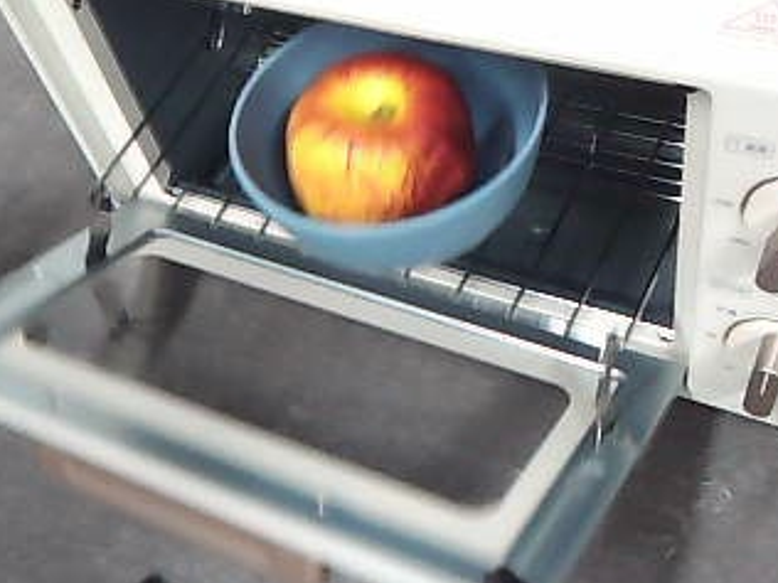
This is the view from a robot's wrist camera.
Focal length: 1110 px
5 centimetres of clearance, enough for the apple near (382, 151)? Yes or no?
Answer:
No
